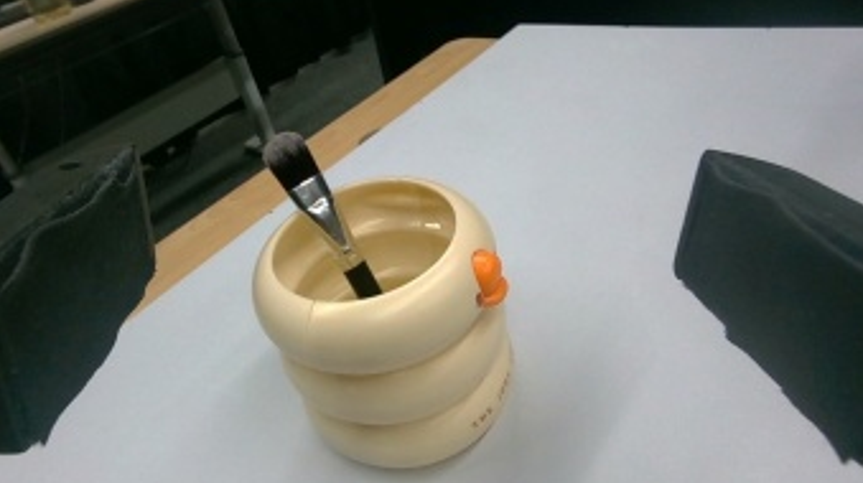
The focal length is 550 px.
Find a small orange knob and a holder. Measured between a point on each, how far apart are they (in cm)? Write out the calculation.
Small orange knob: pixel (490, 273), depth ~ 20.6 cm
Holder: pixel (388, 319), depth ~ 19.6 cm
Difference across the image ~ 4.1 cm
Depth difference = 20.6 - 19.6 = 1.0 cm
Total distance = sqrt(difference across the image**2 + depth difference**2) = sqrt(4.1**2 + 1.0**2) = 4.2 cm
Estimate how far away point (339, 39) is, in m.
2.725
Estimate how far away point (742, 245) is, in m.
0.076
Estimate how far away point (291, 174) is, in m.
0.247
